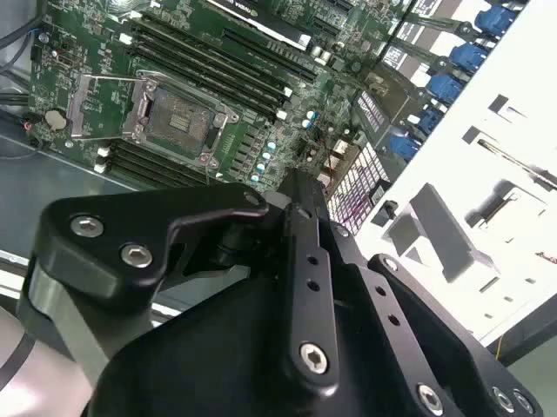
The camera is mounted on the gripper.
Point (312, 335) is 0.287 metres above the table.
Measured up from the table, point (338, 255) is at 0.244 metres.
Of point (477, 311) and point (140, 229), point (477, 311) is lower.
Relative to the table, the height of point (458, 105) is 0.154 metres.
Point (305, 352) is 0.291 metres above the table.
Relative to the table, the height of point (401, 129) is 0.114 metres.
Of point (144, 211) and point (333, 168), point (333, 168) is lower.
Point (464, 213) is 0.000 metres above the table.
